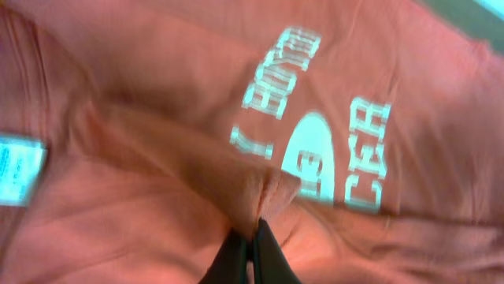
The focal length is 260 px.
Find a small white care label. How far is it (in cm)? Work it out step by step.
Location: (21, 150)
Edges: (22, 138), (22, 206)
Apparent size = 206 − 138 = 68 px
Actual size ≈ 3.9 cm
Distance = focal length × actual size / apparent size = 260 × 3.9 / 68 = 14.9 cm
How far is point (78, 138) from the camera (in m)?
0.160
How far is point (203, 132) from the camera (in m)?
0.193
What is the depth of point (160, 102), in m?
0.182
